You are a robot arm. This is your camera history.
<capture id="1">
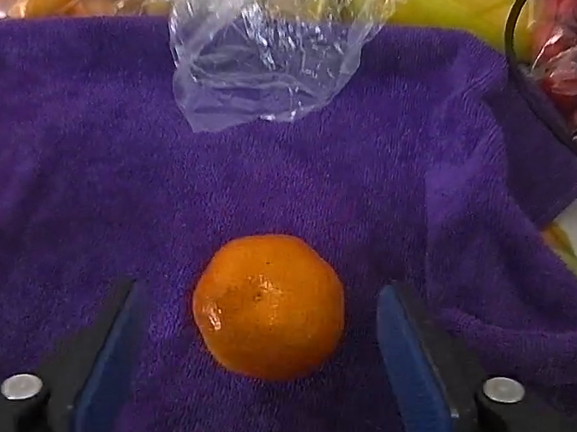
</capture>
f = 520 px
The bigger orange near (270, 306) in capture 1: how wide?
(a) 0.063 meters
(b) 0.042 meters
(b) 0.042 meters
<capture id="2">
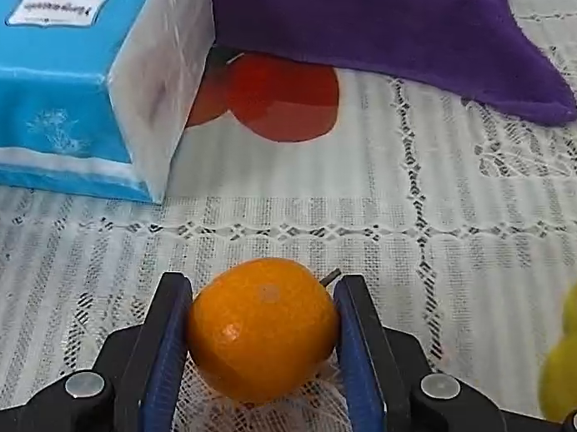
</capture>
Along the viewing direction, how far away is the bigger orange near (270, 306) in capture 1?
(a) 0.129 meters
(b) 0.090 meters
(a) 0.129 meters
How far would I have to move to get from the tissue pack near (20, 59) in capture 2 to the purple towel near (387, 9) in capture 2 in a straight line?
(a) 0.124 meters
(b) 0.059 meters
(a) 0.124 meters
